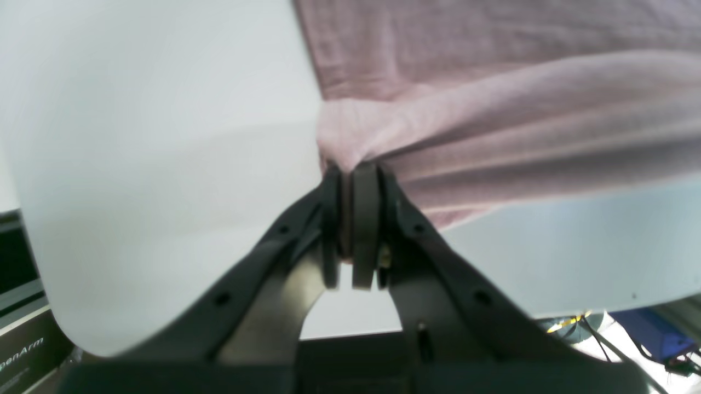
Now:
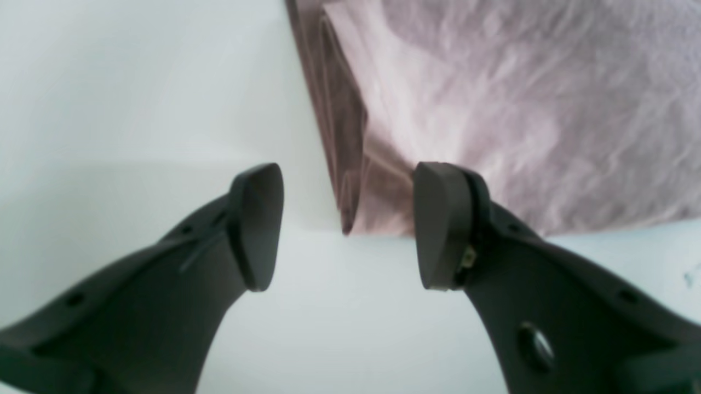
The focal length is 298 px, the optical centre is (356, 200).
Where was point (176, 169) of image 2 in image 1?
[247, 117]
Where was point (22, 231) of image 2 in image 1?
[143, 170]
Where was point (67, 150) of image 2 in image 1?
[176, 109]
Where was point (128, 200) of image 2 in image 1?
[215, 142]
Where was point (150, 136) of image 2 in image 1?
[231, 95]
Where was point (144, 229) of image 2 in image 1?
[225, 163]
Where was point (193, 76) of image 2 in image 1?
[260, 50]
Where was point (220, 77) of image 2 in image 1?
[278, 49]
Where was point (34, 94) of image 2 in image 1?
[157, 72]
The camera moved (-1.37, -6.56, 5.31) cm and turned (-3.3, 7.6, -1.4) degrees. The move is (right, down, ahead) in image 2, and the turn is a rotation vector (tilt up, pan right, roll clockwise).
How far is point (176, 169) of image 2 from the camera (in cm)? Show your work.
In image 1: (247, 117)
Lens distortion: small
Corrected for the turn = (247, 117) rotated by (3.3, -7.6, 1.4) degrees = (199, 89)
Disparity in y = 89 − 169 = -80 px
Pixels from centre = 89 − 200 = -111 px
Depth = (focal length × move down − pixels from centre × move ahead) / disparity = (298 × (-6.56) − (-111) × 5.31) / (-80) = (-1954.88 − (-589.41)) / (-80) = -1365.47 / (-80) = 17.1 cm
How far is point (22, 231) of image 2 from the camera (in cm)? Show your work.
In image 1: (143, 170)
Lens distortion: too large to triangulate
Depth ≈ 18.1 cm
